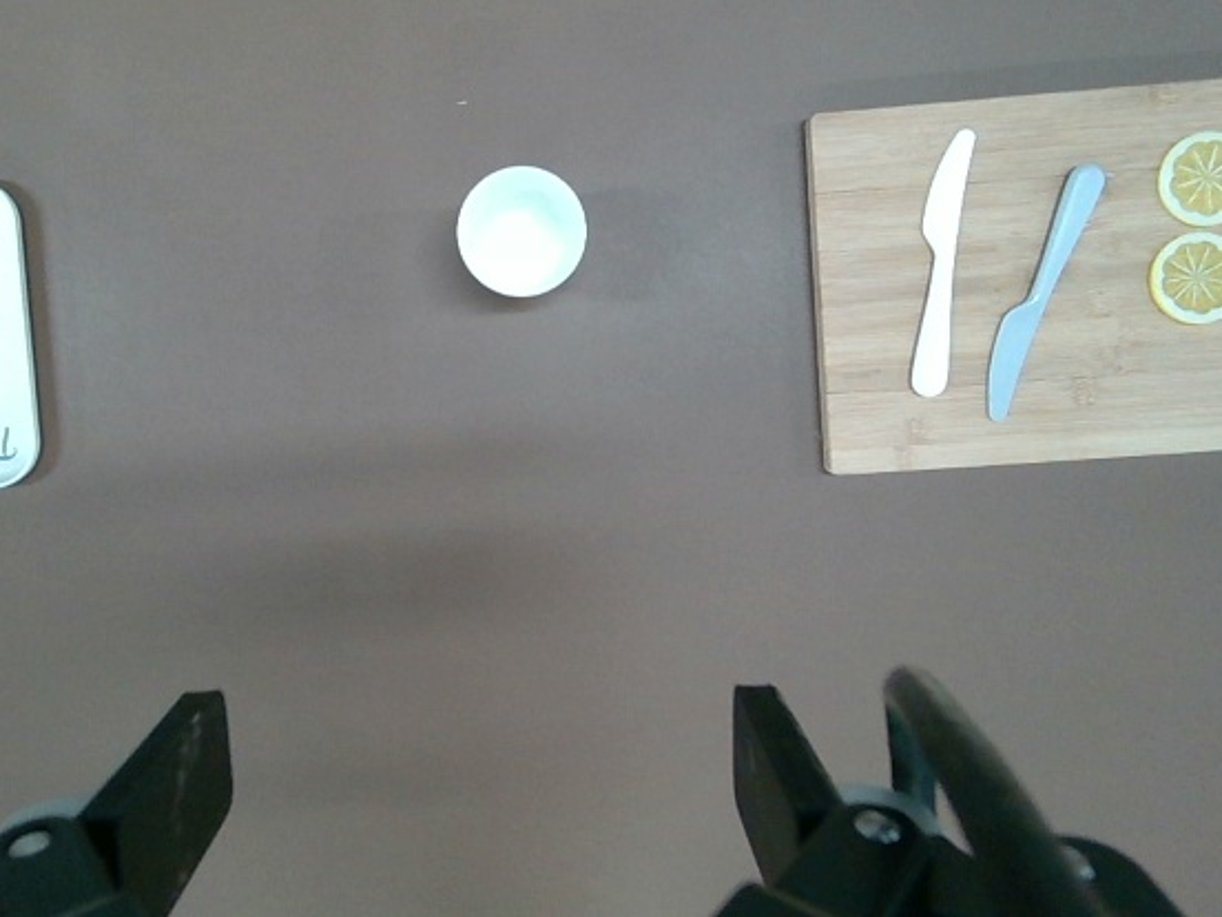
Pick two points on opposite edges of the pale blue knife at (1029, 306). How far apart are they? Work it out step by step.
Physical span ≈ 16.6 cm
Edges: (987, 407), (1090, 165)
Span in the image = sqrt((1090 - 987)^2 + (407 - 165)^2) = 263 px
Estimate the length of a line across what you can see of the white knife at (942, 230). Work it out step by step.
Physical span ≈ 16.7 cm
Edges: (924, 395), (953, 138)
Span in the image = sqrt((953 - 924)^2 + (395 - 138)^2) = 259 px
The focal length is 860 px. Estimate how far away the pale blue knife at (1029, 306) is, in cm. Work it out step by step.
Depth = focal length * physical span / span in the image = 860 * 16.6 / 263 = 54.3 cm
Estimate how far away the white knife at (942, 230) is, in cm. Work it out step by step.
Depth = focal length * physical span / span in the image = 860 * 16.7 / 259 = 55.5 cm
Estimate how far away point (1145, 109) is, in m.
0.54
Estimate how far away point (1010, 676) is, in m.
0.58
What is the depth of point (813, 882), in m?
0.09
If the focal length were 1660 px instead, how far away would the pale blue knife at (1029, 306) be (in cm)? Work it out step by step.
Depth = focal length * physical span / span in the image = 1660 * 16.6 / 263 = 104.8 cm
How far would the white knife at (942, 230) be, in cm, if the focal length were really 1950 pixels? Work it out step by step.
Depth = focal length * physical span / span in the image = 1950 * 16.7 / 259 = 125.7 cm
